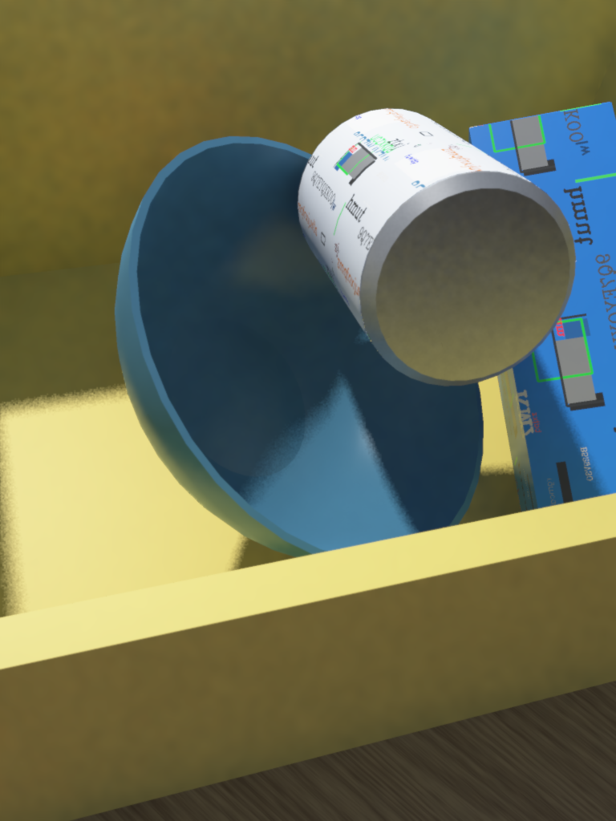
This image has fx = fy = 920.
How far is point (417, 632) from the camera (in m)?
0.278
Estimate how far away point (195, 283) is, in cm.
38.3
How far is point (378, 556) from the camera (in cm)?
24.4
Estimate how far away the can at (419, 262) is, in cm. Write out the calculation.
Actual span ~ 7.3 cm
Edges: (370, 341), (487, 155)
Apparent span = sqrt((487 - 370)**2 + (341 - 155)**2) = 220 px
Distance from the camera = focal length * actual span / apparent span = 920 * 7.3 / 220 = 30.5 cm
